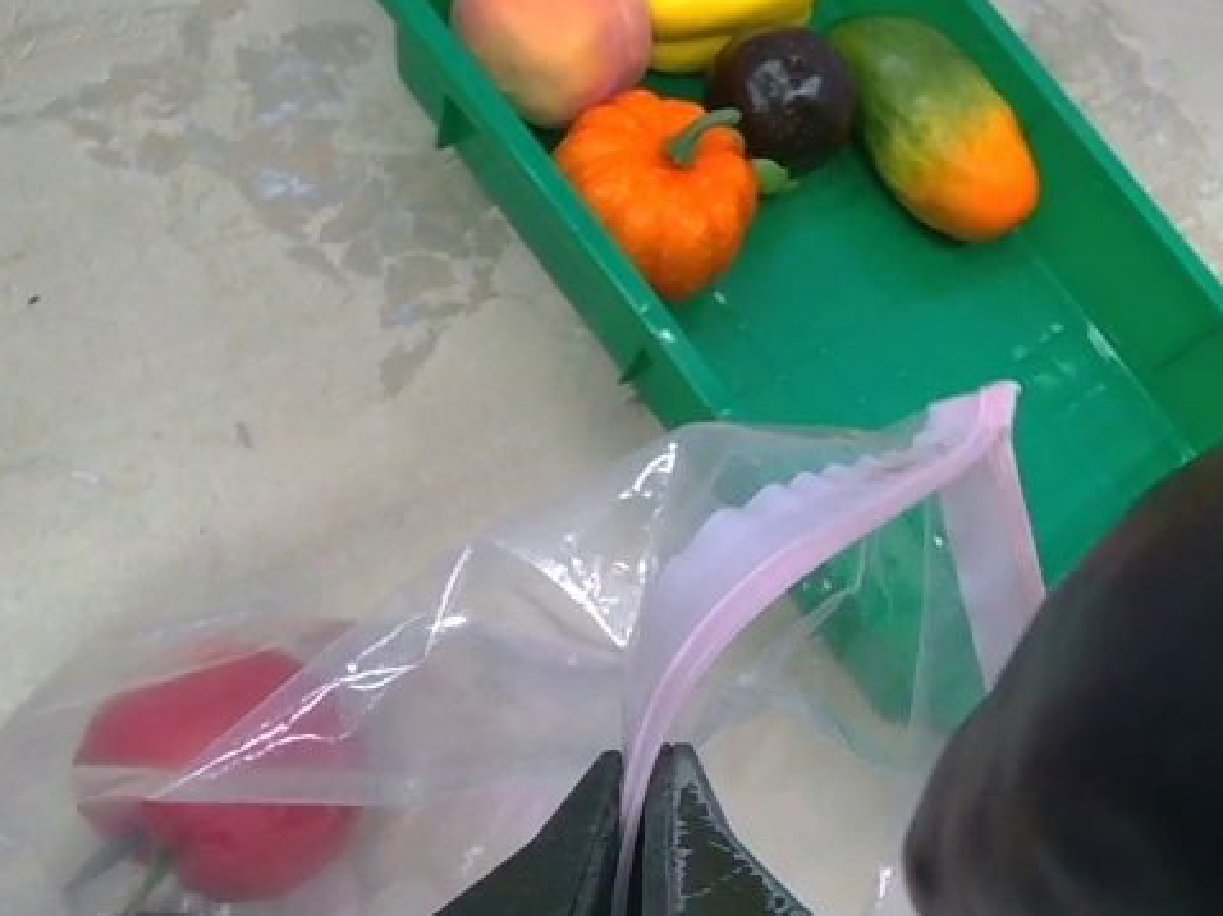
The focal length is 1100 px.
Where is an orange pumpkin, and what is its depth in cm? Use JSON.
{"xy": [663, 175], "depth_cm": 41.3}
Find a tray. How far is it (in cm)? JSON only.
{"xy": [860, 321], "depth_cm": 48.8}
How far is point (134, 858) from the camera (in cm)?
32.5
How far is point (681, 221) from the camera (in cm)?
41.1
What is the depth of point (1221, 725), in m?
0.105
